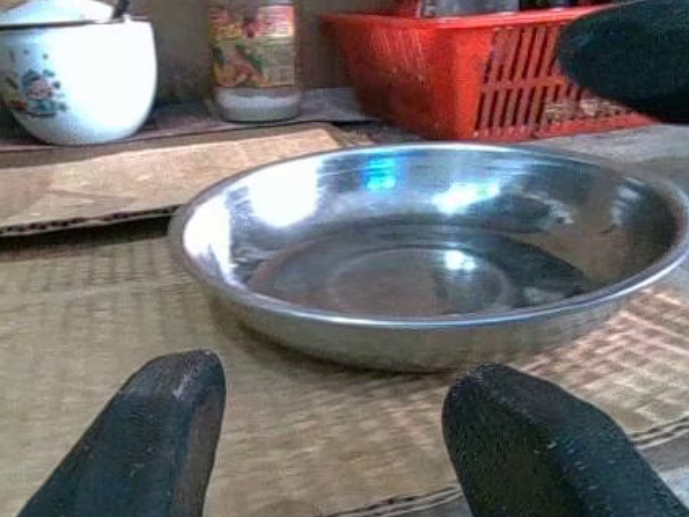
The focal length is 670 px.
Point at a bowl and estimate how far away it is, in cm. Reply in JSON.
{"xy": [443, 255], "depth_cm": 25.2}
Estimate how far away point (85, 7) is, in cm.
46.2
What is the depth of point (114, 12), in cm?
44.9
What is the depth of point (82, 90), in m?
0.456
